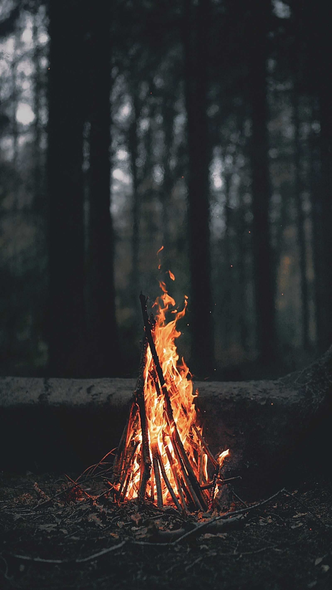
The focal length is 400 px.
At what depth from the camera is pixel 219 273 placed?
60.1ft

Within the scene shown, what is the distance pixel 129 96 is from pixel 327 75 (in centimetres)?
531

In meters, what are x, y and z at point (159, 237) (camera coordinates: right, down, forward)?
(-0.26, -2.27, 15.82)

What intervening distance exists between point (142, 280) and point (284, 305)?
11975mm

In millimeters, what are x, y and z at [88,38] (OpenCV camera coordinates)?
(-1554, -5126, 8055)

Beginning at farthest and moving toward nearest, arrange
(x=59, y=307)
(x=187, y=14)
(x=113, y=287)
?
(x=187, y=14)
(x=113, y=287)
(x=59, y=307)

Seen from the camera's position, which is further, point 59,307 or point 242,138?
point 242,138

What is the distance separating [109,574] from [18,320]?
10315mm

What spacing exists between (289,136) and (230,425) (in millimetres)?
11994

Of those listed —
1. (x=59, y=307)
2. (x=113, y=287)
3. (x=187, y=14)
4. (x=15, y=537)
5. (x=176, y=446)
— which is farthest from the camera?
(x=187, y=14)

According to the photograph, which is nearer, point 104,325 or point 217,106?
point 104,325

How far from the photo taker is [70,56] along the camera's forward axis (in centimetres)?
743

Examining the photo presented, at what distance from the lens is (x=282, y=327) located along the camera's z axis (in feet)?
64.0

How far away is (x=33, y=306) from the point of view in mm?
11898

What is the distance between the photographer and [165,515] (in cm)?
285

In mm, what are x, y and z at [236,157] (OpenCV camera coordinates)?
(2263, -4417, 12906)

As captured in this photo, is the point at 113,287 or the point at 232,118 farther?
the point at 232,118

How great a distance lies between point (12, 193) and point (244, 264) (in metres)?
9.43

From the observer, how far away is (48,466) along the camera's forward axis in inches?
167

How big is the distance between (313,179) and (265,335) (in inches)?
249

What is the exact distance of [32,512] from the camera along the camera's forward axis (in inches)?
121

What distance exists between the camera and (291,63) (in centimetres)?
1090

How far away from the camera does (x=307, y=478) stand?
365cm
